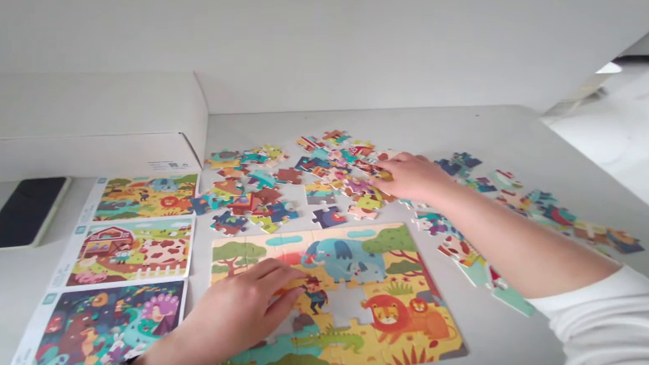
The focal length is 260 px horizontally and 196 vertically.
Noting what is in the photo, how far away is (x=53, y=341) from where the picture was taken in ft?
0.921

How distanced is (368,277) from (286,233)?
0.150m

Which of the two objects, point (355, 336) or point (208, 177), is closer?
point (355, 336)

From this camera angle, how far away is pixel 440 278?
1.314 feet

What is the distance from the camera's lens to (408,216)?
46.9 centimetres

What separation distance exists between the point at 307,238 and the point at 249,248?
0.094 m

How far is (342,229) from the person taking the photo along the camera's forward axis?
1.421ft

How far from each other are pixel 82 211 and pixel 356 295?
1.540 ft

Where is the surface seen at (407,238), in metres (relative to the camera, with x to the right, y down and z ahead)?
(0.133, 0.122, 0.438)

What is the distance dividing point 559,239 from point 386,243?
20.2 cm

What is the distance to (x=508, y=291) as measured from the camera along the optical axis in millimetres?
404

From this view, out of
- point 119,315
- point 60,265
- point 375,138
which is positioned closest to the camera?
point 119,315

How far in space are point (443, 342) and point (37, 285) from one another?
0.552 metres

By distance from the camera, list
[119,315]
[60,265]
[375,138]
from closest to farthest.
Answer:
[119,315], [60,265], [375,138]

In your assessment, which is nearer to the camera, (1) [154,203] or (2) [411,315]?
(2) [411,315]

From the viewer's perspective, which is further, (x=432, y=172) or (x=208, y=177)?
(x=208, y=177)

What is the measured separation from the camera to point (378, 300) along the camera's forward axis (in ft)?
1.194

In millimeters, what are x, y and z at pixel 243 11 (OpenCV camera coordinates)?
(-256, -708, 816)

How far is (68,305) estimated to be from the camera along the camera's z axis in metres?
0.307

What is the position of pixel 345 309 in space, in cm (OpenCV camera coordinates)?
(2.7, 22.5, 34.9)

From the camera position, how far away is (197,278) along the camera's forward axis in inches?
13.75

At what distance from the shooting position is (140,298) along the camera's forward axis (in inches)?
12.70

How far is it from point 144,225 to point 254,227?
178 millimetres
